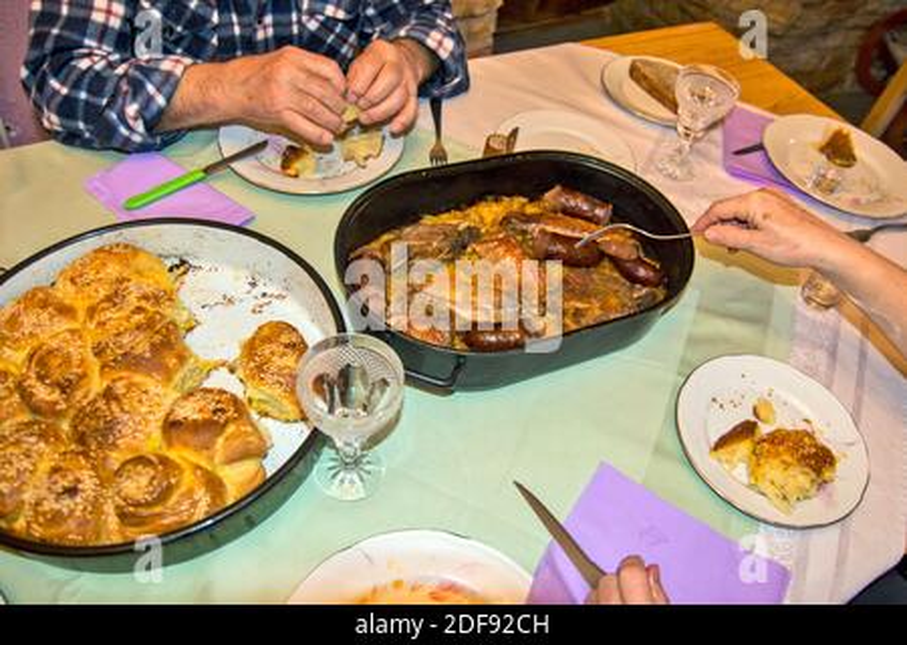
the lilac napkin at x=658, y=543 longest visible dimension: 20.0 cm.
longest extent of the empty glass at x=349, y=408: 13.7 cm.
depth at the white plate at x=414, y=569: 79.3 cm.
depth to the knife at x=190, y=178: 107.5 cm.
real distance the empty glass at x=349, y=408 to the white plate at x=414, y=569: 14.2 cm.
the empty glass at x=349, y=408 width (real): 8.1 cm.
